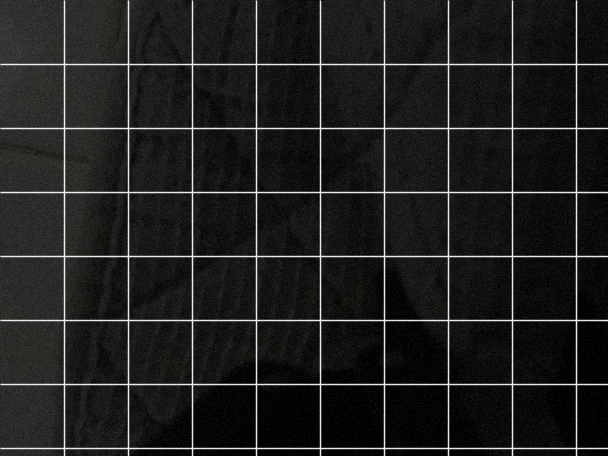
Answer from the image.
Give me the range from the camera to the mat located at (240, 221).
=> 16.9 cm
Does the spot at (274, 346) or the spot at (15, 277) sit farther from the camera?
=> The spot at (15, 277)
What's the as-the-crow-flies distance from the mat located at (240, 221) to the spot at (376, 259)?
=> 3.0 cm
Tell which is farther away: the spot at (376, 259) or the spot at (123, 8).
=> The spot at (123, 8)
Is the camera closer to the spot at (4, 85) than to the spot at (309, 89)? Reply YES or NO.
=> NO
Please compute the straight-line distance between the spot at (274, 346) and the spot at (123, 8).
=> 12.8 cm
